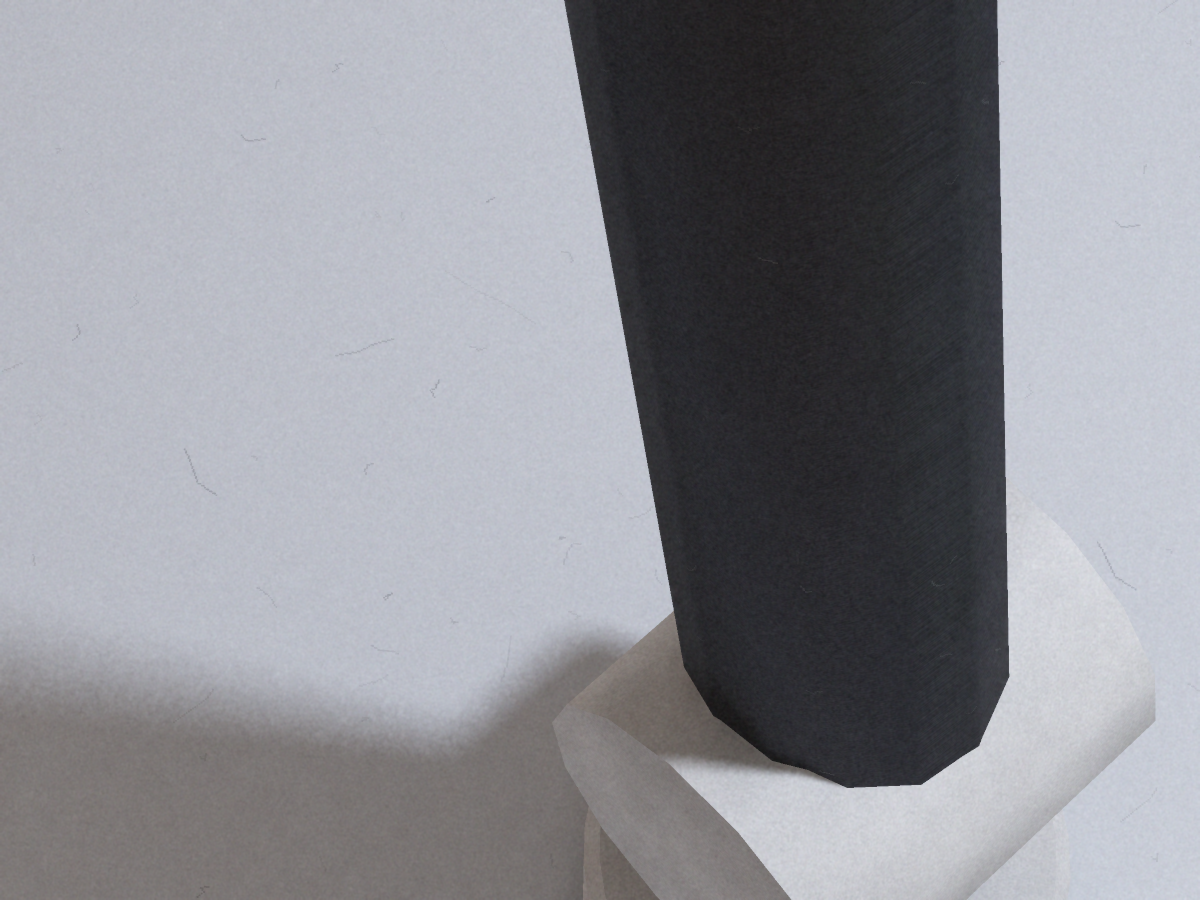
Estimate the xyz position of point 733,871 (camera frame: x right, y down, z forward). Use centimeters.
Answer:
(2.9, 9.2, 76.7)

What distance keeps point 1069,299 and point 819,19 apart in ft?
1.526

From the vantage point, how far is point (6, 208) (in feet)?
3.282

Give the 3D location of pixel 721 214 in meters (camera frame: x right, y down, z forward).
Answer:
(0.020, -0.039, 0.582)

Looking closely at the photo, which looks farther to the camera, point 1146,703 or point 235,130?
point 235,130

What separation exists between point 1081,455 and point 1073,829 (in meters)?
0.110

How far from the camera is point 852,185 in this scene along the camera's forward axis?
1.883 ft

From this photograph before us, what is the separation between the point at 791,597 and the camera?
687 millimetres

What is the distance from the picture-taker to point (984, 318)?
0.638 m

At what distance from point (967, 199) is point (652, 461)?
0.114 metres

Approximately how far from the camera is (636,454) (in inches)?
38.14

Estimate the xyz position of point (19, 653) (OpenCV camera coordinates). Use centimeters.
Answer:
(-15.6, 5.5, 94.1)

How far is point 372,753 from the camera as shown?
93.0 centimetres

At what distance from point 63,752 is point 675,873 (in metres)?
0.203

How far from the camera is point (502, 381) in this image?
0.978 m

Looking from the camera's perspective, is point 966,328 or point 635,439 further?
point 635,439

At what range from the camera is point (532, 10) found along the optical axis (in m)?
1.031

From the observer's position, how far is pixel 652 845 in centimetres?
80.5

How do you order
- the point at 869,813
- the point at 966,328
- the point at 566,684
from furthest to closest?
1. the point at 566,684
2. the point at 869,813
3. the point at 966,328

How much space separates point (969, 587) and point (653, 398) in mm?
88

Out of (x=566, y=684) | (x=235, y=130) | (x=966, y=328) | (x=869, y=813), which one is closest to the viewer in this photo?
(x=966, y=328)

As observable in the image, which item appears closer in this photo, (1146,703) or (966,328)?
(966,328)

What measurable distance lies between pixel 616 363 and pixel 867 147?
41.7 cm
